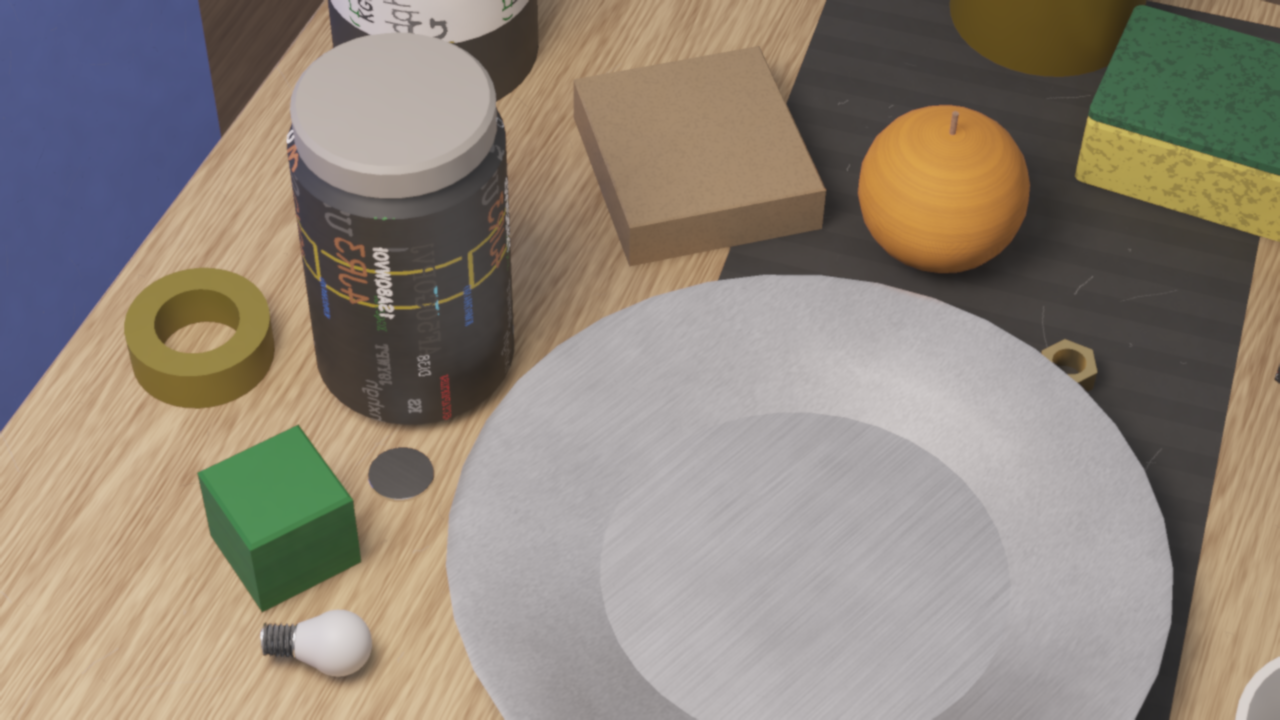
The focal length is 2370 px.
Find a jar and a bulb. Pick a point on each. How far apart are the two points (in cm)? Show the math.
Jar: at (403, 226), depth ~ 79.4 cm
Bulb: at (321, 642), depth ~ 79.6 cm
Gap in the image plane ~ 14.2 cm
Depth gap = 79.6 - 79.4 = 0.2 cm
Distance = sqrt(gap in the image plane**2 + depth gap**2) = sqrt(14.2**2 + 0.2**2) = 14.2 cm
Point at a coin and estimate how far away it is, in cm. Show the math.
Position in the image: (401, 474)
Edge pixels: (368, 474), (433, 474)
Apparent size = 433 - 368 = 65 px
True size ~ 2.4 cm
Depth = focal length * true size / apparent size = 2370 * 2.4 / 65 = 87.5 cm
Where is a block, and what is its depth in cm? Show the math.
Position in the image: (280, 517)
Edge pixels: (247, 448), (315, 585)
Apparent size = sqrt((315 - 247)**2 + (585 - 448)**2) = 153 px
True size ~ 5.4 cm
Depth = focal length * true size / apparent size = 2370 * 5.4 / 153 = 83.6 cm
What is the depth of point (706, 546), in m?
0.843
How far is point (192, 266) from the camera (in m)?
0.932
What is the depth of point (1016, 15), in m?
0.990
